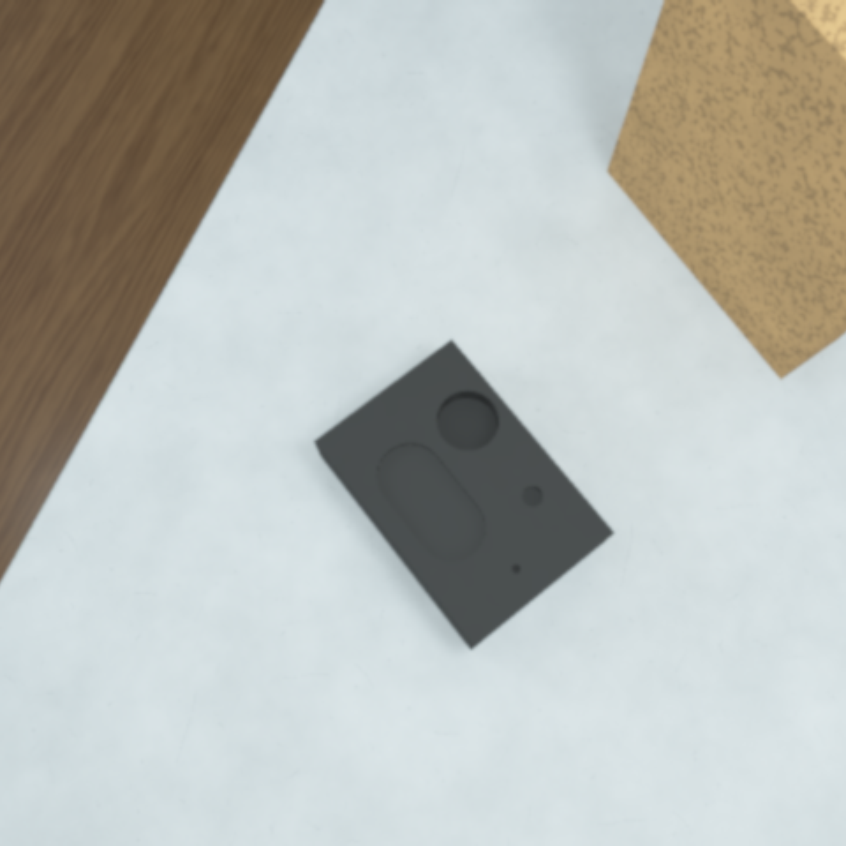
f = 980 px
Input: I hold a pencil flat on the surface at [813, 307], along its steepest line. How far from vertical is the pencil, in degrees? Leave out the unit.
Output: 0
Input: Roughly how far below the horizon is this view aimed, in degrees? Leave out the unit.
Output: 74
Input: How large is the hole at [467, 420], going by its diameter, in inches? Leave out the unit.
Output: 1.4
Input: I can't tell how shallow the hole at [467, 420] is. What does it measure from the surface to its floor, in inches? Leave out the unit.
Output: 0.6
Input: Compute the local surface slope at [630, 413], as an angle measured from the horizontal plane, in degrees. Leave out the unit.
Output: 0
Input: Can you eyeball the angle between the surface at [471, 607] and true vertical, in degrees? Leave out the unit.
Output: 90
